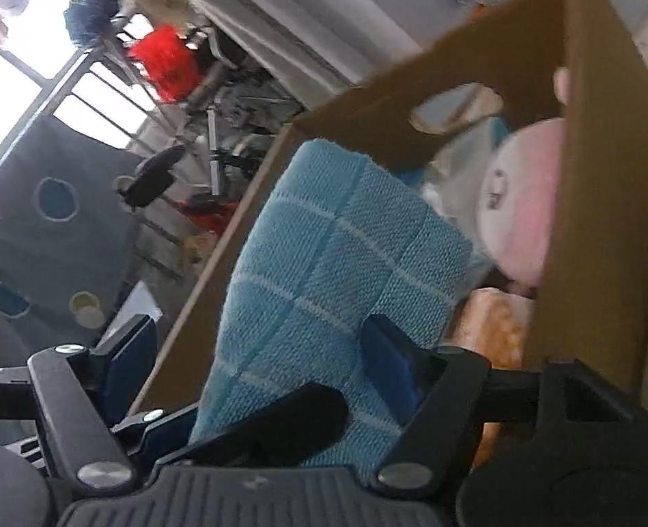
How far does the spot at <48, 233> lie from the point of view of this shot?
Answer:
2.36 m.
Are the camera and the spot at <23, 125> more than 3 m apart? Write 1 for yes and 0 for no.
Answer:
0
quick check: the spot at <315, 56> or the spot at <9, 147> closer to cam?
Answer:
The spot at <315, 56>.
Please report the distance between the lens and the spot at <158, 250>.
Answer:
2.75 m.
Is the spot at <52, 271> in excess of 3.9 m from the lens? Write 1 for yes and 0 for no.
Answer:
0
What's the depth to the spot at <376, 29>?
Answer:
1.55 m.
